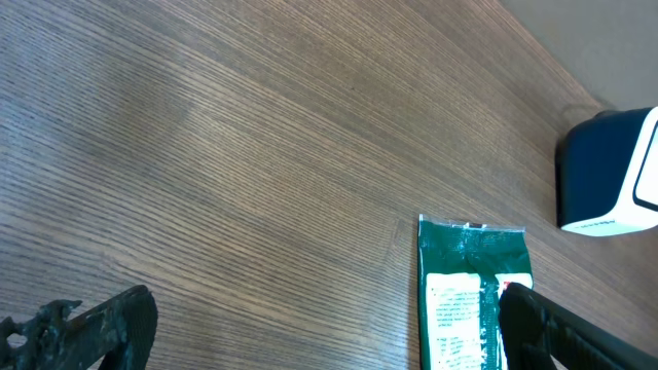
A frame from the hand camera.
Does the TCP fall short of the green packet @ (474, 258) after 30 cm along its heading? no
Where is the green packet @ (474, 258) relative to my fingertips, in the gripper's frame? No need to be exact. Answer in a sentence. It's 12 cm to the right, 11 cm down and 15 cm forward in the gripper's frame.
